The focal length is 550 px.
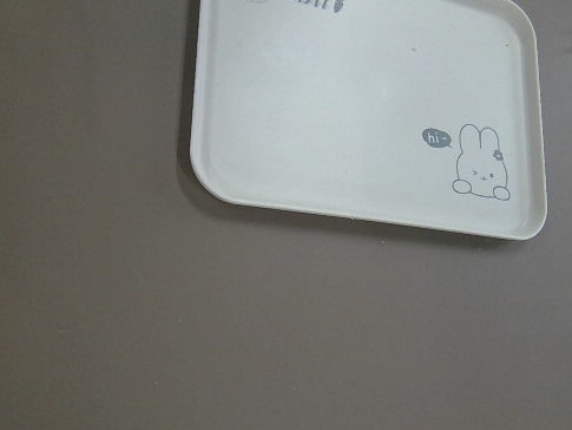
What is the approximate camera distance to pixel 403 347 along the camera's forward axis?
1.319 ft

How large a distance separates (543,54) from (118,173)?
408 millimetres

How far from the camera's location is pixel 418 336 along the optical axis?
1.340 ft

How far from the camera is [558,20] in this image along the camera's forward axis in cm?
54.1

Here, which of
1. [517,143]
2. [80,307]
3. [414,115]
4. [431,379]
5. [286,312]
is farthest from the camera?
[517,143]

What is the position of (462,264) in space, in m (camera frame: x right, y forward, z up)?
(0.142, 0.438, -0.039)

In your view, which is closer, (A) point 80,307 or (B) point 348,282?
(A) point 80,307

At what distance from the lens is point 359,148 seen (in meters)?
0.42

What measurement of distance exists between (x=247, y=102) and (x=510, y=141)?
0.788 ft

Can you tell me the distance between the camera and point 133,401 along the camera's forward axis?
324mm

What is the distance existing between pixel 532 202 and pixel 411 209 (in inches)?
4.93

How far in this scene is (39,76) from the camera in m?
0.34

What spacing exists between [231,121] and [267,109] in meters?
0.03

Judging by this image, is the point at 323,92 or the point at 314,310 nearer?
the point at 314,310

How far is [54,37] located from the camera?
1.159ft

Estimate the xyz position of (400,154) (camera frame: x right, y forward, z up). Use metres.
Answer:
(0.090, 0.435, 0.048)

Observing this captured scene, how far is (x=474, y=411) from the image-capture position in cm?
41.3

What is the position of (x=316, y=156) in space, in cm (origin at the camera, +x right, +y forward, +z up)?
(2.3, 40.6, 4.3)

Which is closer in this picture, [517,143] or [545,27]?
[517,143]

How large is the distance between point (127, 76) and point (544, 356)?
1.280 feet

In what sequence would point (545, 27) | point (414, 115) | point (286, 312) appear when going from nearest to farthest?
1. point (286, 312)
2. point (414, 115)
3. point (545, 27)

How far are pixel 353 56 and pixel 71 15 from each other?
20.7cm

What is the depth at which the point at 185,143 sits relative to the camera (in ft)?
1.22
